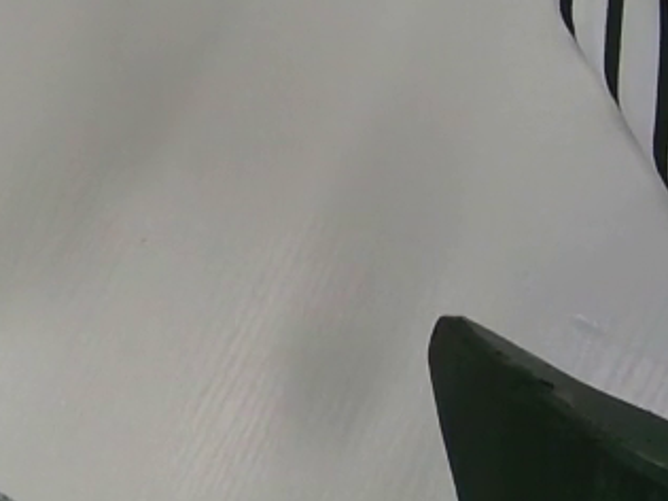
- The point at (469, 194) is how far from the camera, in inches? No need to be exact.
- About 13in from the camera.
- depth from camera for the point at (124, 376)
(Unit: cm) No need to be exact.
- The point at (124, 376) sits about 35cm away.
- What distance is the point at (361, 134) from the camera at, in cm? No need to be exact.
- That's 34cm.
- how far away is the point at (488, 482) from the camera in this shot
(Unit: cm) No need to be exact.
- It's roughly 13cm from the lens.
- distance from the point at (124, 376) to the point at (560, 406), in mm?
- Just about 267mm.
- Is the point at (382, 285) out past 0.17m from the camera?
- yep
